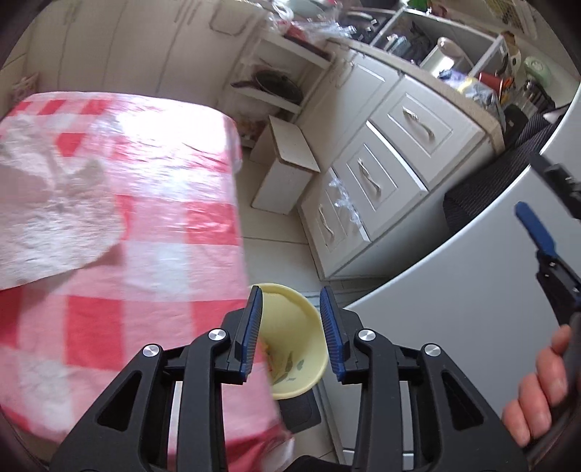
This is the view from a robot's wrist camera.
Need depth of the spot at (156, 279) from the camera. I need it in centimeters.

15.7 centimeters.

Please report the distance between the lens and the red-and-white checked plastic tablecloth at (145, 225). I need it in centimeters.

17.9 centimeters.

